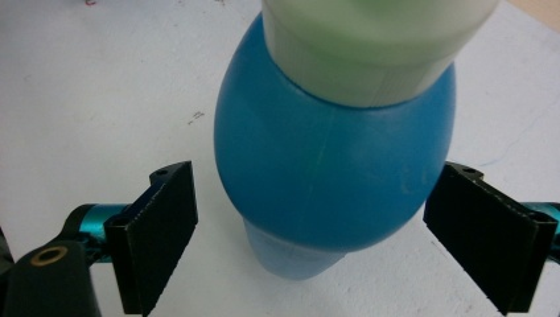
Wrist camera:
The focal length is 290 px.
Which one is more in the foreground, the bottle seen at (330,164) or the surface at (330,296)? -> the bottle seen at (330,164)
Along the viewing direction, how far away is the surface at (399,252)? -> 8.0 inches
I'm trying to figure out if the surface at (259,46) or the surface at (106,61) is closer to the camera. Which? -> the surface at (259,46)
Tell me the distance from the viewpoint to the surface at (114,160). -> 9.0 inches
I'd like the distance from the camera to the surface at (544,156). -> 9.3 inches
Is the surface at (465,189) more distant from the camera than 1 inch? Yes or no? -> yes
